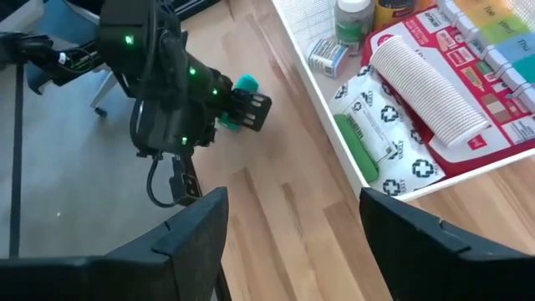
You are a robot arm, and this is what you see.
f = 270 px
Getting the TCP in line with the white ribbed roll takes 7.0 in to the right and 0.7 in up.
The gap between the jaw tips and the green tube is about 10.9 in.
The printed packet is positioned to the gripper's right.
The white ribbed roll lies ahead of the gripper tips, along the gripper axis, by 9.5 in.
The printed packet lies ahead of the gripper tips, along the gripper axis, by 9.9 in.
